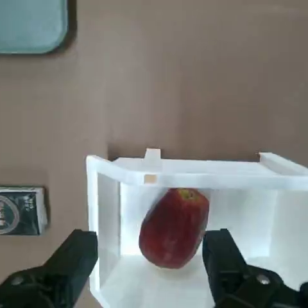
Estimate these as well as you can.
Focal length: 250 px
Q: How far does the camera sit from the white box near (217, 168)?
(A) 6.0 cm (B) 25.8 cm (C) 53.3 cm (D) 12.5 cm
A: B
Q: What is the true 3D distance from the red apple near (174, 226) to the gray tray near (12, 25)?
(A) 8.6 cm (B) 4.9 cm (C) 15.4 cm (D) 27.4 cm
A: D
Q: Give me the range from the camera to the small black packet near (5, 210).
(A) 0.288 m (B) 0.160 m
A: A
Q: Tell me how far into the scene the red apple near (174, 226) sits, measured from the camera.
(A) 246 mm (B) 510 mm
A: A
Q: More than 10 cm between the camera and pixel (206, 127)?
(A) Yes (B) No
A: A
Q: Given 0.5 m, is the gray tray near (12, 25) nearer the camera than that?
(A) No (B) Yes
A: B
